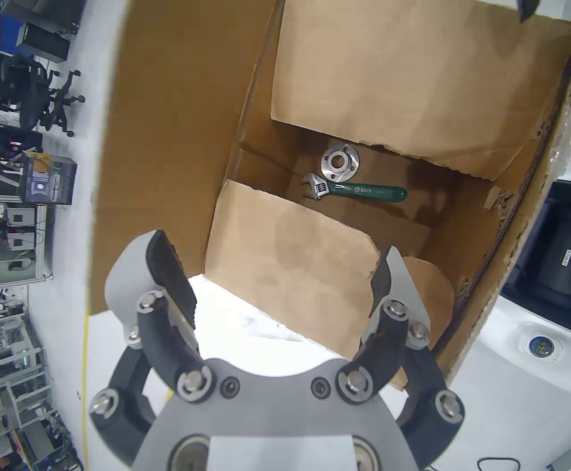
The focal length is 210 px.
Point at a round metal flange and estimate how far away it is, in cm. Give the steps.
Position in the image: (340, 162)
Opposite edges: (321, 167), (358, 159)
Apparent size = sqrt((358 - 321)^2 + (167 - 159)^2) = 38 px
True size ≈ 5.5 cm
Depth = focal length * true size / apparent size = 210 * 5.5 / 38 = 30.4 cm
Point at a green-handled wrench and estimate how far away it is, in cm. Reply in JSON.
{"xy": [322, 187], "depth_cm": 34.9}
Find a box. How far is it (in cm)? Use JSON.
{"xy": [302, 264], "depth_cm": 20.8}
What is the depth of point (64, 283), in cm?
230.5
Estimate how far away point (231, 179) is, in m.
0.257
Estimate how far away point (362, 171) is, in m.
0.323
